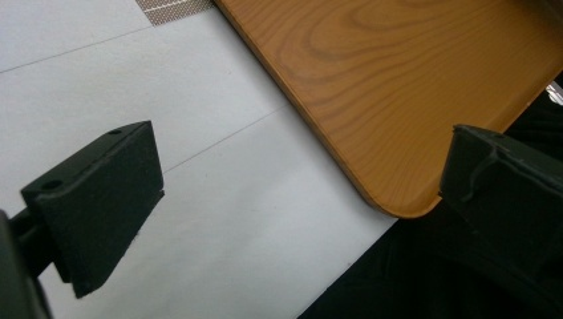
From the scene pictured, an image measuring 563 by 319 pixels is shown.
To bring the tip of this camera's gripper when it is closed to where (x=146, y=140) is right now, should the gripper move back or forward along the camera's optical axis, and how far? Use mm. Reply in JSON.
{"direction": "back", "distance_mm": 27}

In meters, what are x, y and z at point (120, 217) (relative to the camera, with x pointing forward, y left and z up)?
(0.071, 0.040, -0.014)

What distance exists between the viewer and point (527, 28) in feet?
1.03

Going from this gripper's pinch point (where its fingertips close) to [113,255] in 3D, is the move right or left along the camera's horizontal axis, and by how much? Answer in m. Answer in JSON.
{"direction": "left", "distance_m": 0.045}

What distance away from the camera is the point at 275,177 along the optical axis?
18.0cm

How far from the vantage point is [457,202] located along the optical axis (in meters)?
0.08

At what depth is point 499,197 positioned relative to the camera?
0.224 feet

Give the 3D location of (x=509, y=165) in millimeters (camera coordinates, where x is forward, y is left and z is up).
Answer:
(65, -52, -1)

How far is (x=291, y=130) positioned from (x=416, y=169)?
96 millimetres

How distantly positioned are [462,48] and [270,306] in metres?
0.28

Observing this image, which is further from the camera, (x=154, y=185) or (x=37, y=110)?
(x=37, y=110)

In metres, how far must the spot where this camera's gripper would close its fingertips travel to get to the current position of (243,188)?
0.07

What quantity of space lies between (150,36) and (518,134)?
1.025 feet

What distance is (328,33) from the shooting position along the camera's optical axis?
22.7 cm

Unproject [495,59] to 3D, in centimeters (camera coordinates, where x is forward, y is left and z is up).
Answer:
(28.0, -21.0, 9.9)

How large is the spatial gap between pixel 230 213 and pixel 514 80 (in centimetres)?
29.9

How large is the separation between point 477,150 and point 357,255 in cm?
12.1

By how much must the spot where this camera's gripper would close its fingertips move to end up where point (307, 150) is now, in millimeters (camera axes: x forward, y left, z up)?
(85, -12, 1)

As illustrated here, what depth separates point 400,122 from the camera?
0.717 feet

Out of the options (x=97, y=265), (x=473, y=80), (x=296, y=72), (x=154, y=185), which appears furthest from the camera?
(x=473, y=80)

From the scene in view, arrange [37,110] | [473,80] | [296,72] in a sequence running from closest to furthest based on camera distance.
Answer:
[37,110], [296,72], [473,80]

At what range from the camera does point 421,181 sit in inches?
8.12

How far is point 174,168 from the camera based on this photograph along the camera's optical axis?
0.536 ft

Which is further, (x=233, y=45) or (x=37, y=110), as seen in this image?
(x=233, y=45)

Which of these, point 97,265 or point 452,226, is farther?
point 452,226

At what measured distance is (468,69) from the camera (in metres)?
0.26
